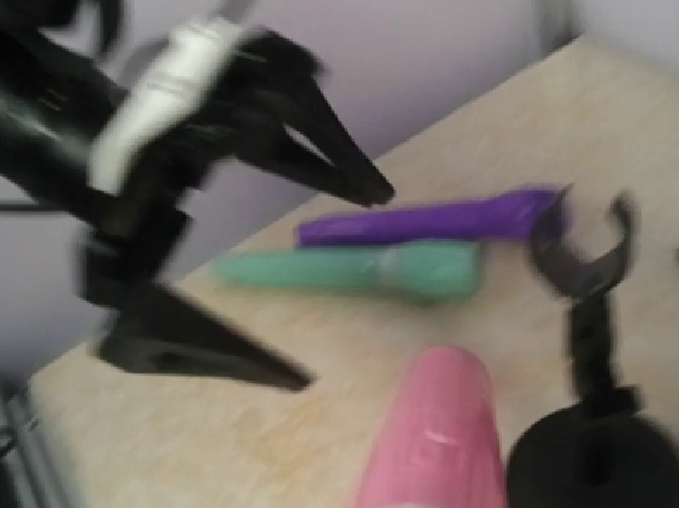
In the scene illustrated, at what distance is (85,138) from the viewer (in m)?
0.26

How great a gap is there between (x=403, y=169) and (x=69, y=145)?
1.528ft

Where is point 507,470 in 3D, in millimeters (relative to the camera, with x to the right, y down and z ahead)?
(105, 137, 434)

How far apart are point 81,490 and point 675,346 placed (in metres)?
0.45

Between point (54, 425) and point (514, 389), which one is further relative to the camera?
point (54, 425)

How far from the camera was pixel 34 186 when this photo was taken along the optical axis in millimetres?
272

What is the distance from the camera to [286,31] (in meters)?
0.65

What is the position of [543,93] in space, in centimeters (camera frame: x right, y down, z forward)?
(21.7, -17.1, 73.8)

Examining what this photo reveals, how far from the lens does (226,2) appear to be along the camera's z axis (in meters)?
0.60

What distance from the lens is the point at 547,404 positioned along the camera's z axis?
1.540 ft

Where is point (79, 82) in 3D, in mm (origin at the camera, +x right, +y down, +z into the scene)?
(-102, -67, 268)

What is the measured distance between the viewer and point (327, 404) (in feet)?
1.69

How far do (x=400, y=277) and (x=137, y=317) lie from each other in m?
0.33

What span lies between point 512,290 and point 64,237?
0.39 meters

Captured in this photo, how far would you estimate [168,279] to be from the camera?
684mm

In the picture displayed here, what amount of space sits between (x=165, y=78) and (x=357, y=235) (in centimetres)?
39.8

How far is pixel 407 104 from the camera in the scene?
77.1 centimetres

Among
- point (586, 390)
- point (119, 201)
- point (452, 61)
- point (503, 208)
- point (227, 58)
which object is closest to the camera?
point (227, 58)

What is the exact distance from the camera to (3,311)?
0.61 m

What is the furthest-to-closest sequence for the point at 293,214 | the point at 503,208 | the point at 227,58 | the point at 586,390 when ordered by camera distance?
the point at 293,214 → the point at 503,208 → the point at 586,390 → the point at 227,58

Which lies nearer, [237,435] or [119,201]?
[119,201]

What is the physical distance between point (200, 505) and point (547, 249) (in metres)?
0.32

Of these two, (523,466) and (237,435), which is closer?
(523,466)
